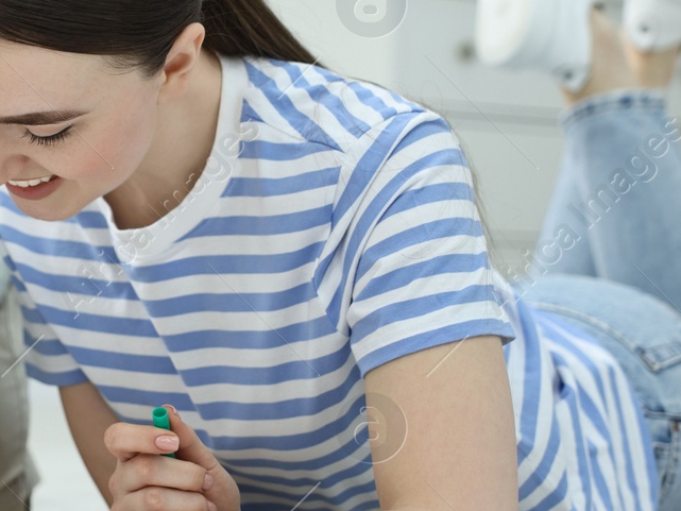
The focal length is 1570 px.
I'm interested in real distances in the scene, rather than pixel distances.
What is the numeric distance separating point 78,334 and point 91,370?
0.10 feet

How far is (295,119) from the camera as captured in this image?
1009 millimetres

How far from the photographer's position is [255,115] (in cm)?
102

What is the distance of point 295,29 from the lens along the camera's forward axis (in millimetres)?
2793

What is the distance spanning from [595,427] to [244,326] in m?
0.34

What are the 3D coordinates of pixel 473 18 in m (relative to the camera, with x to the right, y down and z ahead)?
(0.23, -0.42, 2.80)

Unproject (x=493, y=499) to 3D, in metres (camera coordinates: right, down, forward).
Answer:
(0.08, 0.14, 0.90)

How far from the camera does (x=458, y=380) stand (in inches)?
35.7

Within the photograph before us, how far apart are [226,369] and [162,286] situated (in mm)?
71

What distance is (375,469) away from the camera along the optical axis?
0.93 metres

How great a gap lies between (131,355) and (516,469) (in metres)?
0.29

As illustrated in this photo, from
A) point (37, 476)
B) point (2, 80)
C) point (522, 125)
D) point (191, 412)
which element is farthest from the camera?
point (522, 125)

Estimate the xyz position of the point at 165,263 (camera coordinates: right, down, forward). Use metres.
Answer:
(-0.12, 0.01, 1.04)

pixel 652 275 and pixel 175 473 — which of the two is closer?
pixel 175 473

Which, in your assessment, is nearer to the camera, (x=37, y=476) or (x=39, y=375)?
(x=39, y=375)

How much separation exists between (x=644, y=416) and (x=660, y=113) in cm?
39

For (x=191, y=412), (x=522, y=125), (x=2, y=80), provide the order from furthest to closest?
(x=522, y=125) > (x=191, y=412) > (x=2, y=80)

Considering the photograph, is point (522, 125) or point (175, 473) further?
point (522, 125)

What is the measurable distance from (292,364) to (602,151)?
2.15ft

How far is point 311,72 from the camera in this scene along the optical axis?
1049 millimetres

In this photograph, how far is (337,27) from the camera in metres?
2.73

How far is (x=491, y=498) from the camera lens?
902mm

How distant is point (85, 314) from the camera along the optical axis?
1.11 m
